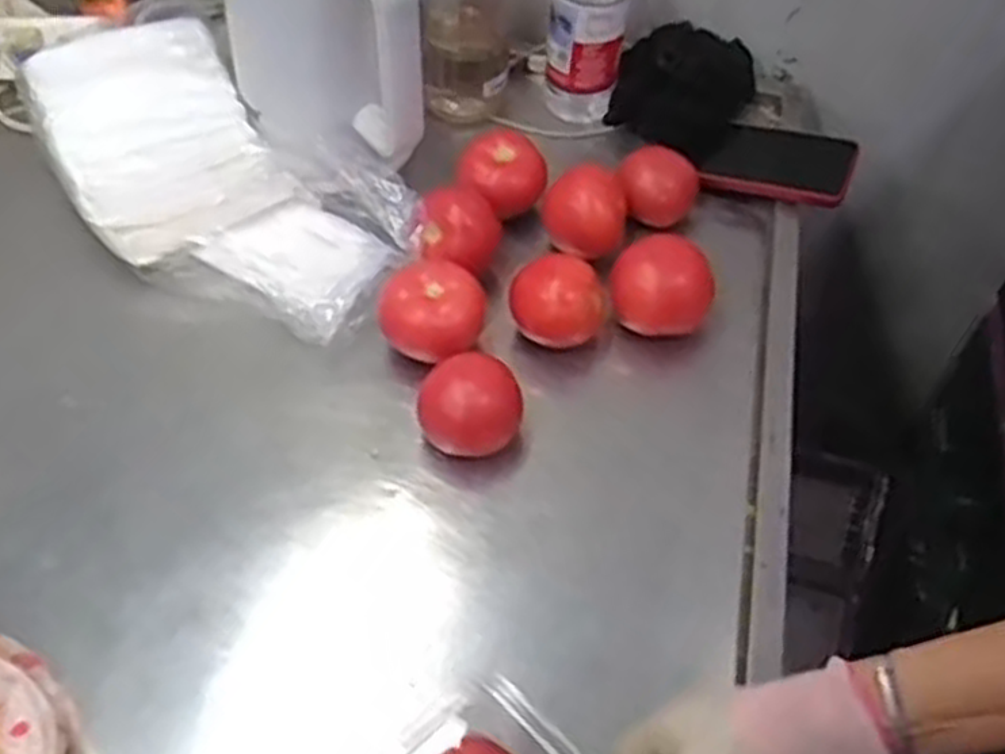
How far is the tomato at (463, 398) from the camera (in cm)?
69.0
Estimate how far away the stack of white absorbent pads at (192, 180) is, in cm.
79.6
